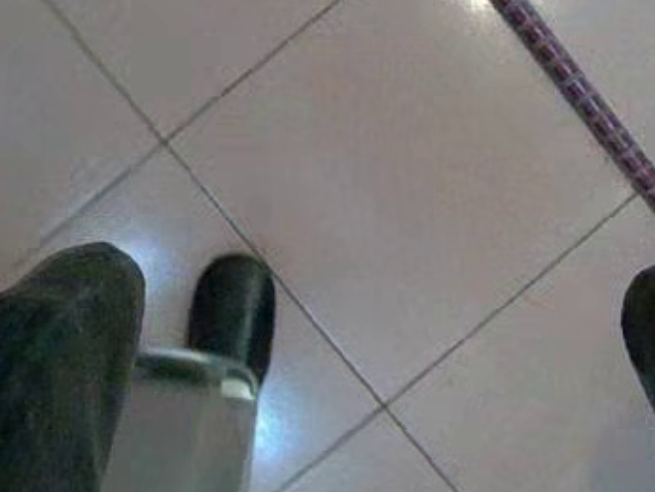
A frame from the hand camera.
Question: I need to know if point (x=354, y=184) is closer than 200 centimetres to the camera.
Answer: yes

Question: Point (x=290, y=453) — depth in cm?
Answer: about 66.5 centimetres

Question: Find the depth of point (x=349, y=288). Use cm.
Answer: about 65.1 centimetres

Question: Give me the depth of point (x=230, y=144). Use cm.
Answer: about 63.6 centimetres

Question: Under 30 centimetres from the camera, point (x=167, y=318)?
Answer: no

